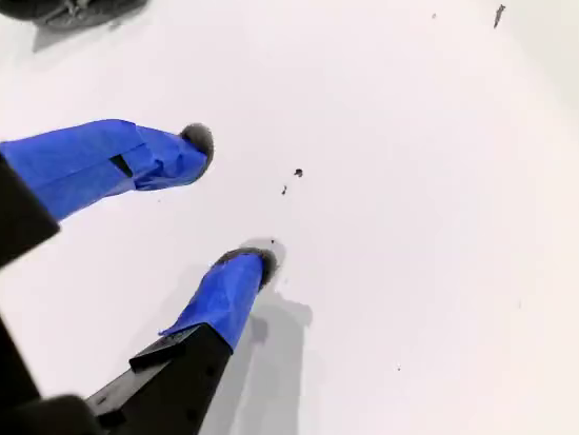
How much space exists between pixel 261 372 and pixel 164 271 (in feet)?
0.166

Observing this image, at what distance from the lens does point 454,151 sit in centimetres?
13.7

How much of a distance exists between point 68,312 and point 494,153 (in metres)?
0.154

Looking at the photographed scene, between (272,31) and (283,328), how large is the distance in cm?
11.0

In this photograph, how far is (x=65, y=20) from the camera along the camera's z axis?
9.13 inches

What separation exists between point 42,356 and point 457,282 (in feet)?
0.480

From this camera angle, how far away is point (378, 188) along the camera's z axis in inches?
5.60

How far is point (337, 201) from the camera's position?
0.145 metres

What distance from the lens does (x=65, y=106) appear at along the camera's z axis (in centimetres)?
21.7

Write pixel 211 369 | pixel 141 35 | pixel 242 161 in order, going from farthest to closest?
pixel 141 35
pixel 242 161
pixel 211 369

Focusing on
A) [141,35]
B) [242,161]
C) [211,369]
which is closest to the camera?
[211,369]

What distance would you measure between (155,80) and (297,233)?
0.098m

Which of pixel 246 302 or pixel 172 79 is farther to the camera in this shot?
pixel 172 79

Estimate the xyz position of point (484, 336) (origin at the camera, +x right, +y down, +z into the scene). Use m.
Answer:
(0.049, 0.030, 0.120)

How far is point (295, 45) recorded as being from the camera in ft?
0.566

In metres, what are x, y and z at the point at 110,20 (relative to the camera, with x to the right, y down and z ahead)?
(-0.084, -0.093, 0.224)

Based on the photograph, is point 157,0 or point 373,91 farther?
point 157,0

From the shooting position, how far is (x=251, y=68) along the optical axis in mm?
177

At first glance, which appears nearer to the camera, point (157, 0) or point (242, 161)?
point (242, 161)

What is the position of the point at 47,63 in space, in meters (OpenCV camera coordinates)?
(-0.118, -0.075, 0.234)

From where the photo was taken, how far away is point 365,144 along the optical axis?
14.8cm

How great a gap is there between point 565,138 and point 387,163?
0.156ft

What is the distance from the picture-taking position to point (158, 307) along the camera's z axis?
0.161 meters
